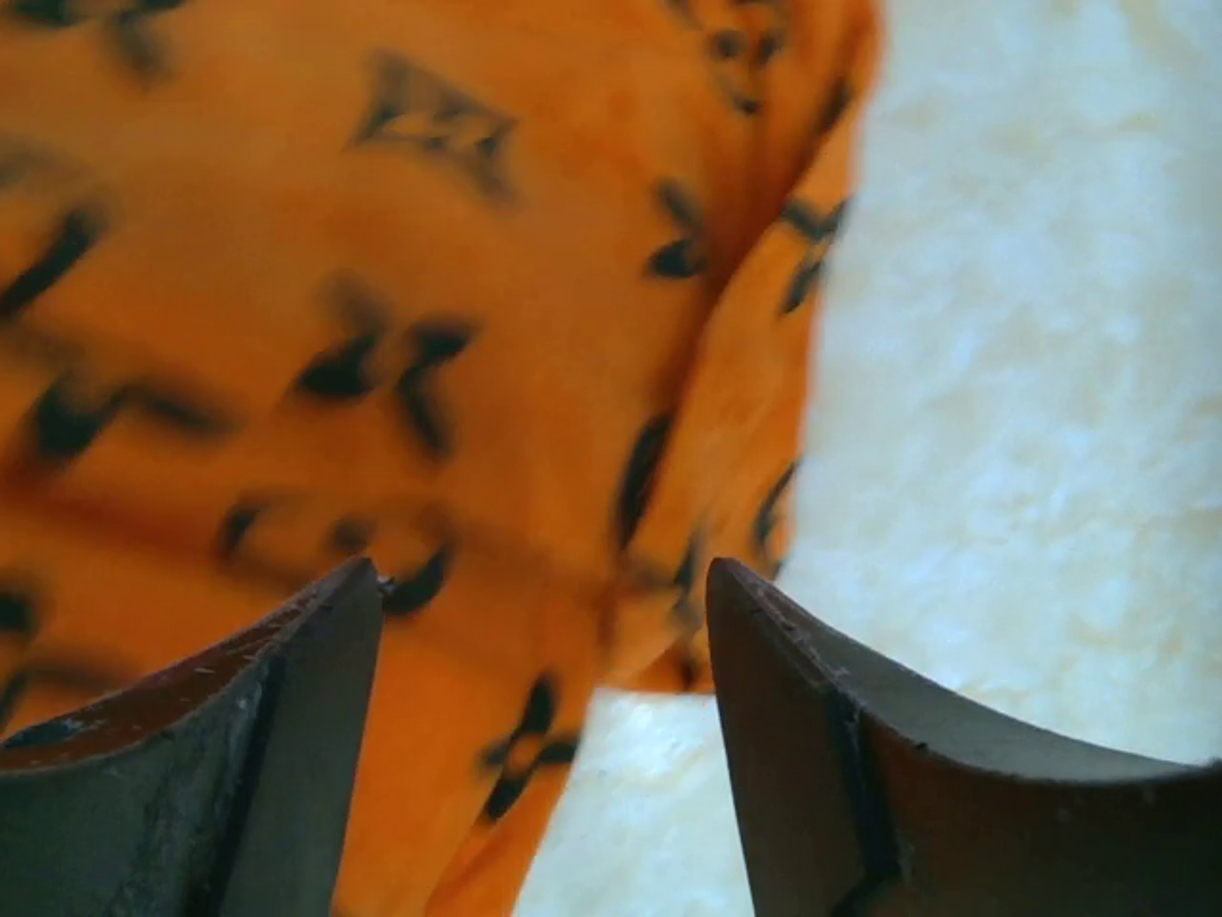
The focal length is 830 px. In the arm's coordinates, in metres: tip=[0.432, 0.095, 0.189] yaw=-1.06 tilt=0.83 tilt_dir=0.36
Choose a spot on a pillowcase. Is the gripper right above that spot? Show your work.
Pillowcase: pixel (231, 249)
Spot straight below the gripper: (498, 517)
Error right in the picture ≈ -0.069 m
Error up in the picture ≈ 0.071 m
Picture right, in the arm's axes = (cos(yaw), sin(yaw)) = (cos(-1.06), sin(-1.06)) = (0.489, -0.872)
Picture up, in the arm's axes = (-sin(yaw), cos(yaw)) = (0.872, 0.489)
Move = error right × picture right + error up × picture up = -0.069 × (0.489, -0.872) + 0.071 × (0.872, 0.489) = (0.028, 0.095) m
Goal = tip + move = (0.432, 0.095) + (0.028, 0.095) = (0.460, 0.190) m
Distance to move = √(0.028² + 0.095²) = 0.099 m
Lined up (within 0.02 m)? 0.099 ≥ 0.02, so no
